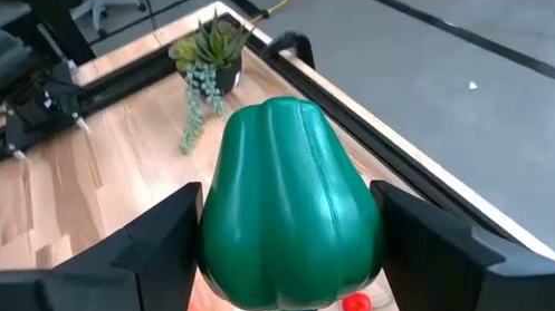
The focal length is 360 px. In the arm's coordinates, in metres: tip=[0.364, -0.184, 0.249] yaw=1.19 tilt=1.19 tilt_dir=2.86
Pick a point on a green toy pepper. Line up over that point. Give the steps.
Green toy pepper: at (292, 230)
Going straight down, the gripper lands at: (291, 196)
Error right in the picture ≈ 0.002 m
Error up in the picture ≈ -0.023 m
Picture right, in the arm's axes = (cos(yaw), sin(yaw)) = (cos(1.19), sin(1.19)) = (0.372, 0.928)
Picture up, in the arm's axes = (-sin(yaw), cos(yaw)) = (-0.928, 0.372)
Move = error right × picture right + error up × picture up = 0.002 × (0.372, 0.928) + (-0.023) × (-0.928, 0.372) = (0.022, -0.007) m
New position = tip + move = (0.364, -0.184) + (0.022, -0.007) = (0.386, -0.191) m
Length of the move = √(0.022² + (-0.007)²) = 0.023 m
Already lined up (within 0.02 m)? 0.023 ≥ 0.02, so no
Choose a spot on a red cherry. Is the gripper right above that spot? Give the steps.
Red cherry: at (356, 307)
Going straight down, the gripper lands at: (291, 196)
Error right in the picture ≈ 0.021 m
Error up in the picture ≈ 0.058 m (measured parallel to the ground, though from here the point appears below the landing spot)
Picture right, in the arm's axes = (cos(yaw), sin(yaw)) = (cos(1.19), sin(1.19)) = (0.372, 0.928)
Picture up, in the arm's axes = (-sin(yaw), cos(yaw)) = (-0.928, 0.372)
Move = error right × picture right + error up × picture up = 0.021 × (0.372, 0.928) + 0.058 × (-0.928, 0.372) = (-0.046, 0.041) m
New position = tip + move = (0.364, -0.184) + (-0.046, 0.041) = (0.318, -0.143) m
Length of the move = √((-0.046)² + 0.041²) = 0.062 m
Lined up (within 0.02 m)? 0.062 ≥ 0.02, so no
